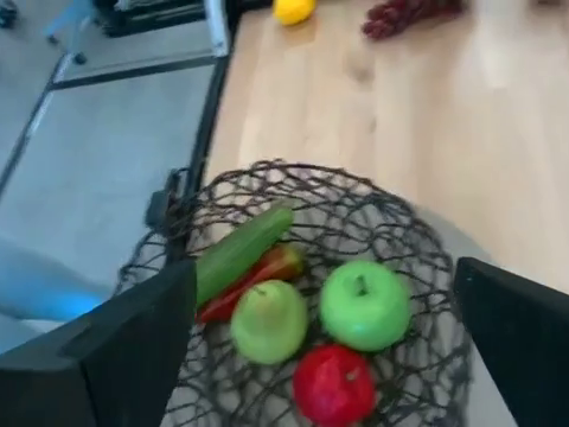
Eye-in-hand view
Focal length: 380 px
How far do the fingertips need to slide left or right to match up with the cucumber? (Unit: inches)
left by 3in
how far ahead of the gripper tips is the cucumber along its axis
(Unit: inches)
about 10in
